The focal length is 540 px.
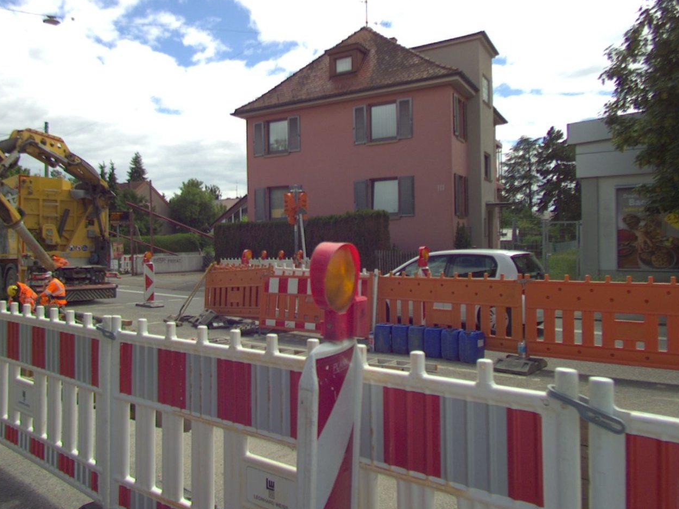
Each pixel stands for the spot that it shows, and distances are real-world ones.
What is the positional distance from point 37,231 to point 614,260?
1732 centimetres

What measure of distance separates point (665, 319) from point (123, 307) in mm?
13793

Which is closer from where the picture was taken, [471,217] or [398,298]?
[398,298]

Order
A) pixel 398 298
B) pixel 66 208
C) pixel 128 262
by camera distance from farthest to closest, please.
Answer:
pixel 128 262 > pixel 66 208 > pixel 398 298

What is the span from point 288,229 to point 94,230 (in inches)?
285

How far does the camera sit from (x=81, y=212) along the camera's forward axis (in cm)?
1555

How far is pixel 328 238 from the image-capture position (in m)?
18.9

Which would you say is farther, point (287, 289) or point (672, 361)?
point (287, 289)

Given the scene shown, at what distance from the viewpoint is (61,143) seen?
13.4 meters

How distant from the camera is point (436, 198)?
20.3 m

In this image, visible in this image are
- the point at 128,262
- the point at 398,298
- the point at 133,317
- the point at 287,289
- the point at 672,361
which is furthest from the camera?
the point at 128,262

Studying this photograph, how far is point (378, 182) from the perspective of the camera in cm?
2124

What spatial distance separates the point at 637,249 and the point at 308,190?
38.1ft

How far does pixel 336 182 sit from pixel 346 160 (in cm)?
94

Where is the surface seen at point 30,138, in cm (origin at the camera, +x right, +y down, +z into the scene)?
(-754, -276, 1230)

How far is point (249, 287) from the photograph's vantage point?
33.0 ft

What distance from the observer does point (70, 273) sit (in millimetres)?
14276

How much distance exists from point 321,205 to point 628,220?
34.7ft

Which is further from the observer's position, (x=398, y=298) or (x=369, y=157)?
(x=369, y=157)

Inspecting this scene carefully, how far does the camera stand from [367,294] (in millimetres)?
8275

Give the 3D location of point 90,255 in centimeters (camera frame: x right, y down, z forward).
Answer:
(-746, 3, 1538)

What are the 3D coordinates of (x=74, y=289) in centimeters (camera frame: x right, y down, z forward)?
(-740, 97, 1431)

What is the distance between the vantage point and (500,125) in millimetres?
27332
